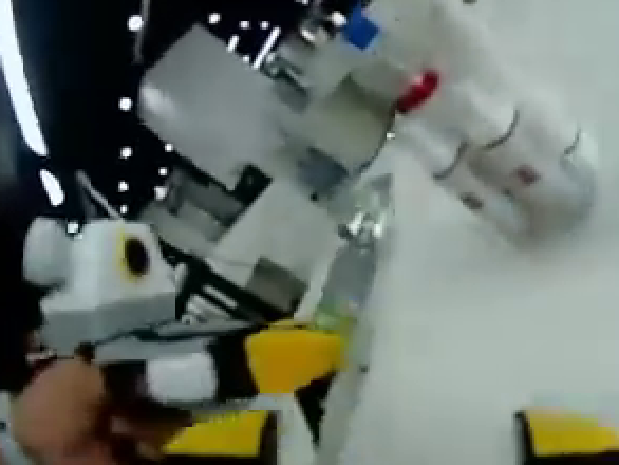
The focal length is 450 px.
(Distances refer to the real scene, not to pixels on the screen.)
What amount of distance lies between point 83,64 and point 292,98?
2039 mm

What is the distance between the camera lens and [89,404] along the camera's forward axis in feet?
0.646

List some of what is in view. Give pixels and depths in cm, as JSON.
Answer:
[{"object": "bottles", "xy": [501, 161], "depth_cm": 24.5}, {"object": "sachet", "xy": [353, 288], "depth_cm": 19.1}]

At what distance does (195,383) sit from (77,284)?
0.088 meters

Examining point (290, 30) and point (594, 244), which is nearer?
point (594, 244)

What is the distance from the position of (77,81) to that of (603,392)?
14.271ft

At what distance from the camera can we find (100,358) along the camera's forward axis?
7.99 inches

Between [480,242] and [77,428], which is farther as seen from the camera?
[480,242]

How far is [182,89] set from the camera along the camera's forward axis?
14.389 ft

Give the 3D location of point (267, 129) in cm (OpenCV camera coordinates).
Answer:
(-46.1, -105.9, 454.6)

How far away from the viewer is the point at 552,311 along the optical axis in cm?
22.8

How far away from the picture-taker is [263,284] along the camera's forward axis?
2.198 meters

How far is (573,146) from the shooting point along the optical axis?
9.57 inches

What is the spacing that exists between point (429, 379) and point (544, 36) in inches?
17.43

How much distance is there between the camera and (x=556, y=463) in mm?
74

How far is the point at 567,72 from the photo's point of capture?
0.362m

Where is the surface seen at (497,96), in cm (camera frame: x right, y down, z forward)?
(10.9, -8.1, 23.6)

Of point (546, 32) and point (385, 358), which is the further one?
point (546, 32)
